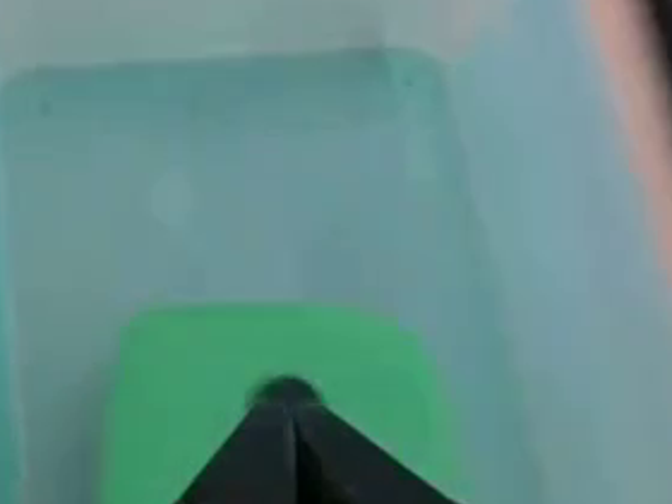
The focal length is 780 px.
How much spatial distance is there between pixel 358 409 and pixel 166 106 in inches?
5.76

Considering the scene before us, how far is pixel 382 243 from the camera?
272 mm

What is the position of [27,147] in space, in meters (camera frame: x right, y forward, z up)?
(-0.102, 0.250, 0.035)

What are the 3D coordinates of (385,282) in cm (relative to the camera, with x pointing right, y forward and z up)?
(1.5, 26.8, -1.0)

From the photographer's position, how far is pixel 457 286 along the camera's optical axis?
0.27m

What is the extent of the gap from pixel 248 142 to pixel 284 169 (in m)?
0.01

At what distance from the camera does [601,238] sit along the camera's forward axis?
270 mm

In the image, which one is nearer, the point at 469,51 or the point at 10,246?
the point at 10,246

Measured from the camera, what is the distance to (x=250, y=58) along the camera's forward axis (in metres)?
0.28

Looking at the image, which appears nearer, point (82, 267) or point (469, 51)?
point (82, 267)

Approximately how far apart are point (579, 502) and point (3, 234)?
0.20 m

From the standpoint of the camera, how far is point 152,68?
0.27 m

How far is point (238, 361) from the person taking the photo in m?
0.16

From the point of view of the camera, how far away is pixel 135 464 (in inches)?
6.03

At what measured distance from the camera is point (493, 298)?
0.27m

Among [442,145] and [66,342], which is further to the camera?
[442,145]

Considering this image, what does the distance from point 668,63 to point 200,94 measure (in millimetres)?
182
